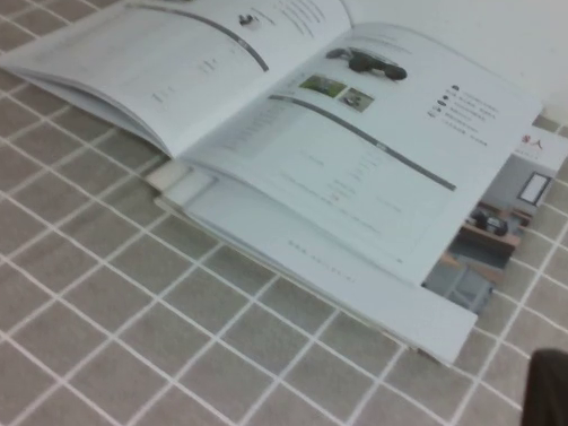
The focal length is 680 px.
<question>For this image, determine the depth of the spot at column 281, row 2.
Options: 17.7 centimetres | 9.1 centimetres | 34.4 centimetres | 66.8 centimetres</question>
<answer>66.8 centimetres</answer>
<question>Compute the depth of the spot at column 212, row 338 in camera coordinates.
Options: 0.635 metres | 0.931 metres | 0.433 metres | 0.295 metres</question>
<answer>0.433 metres</answer>
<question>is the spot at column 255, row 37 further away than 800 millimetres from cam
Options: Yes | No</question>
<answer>No</answer>
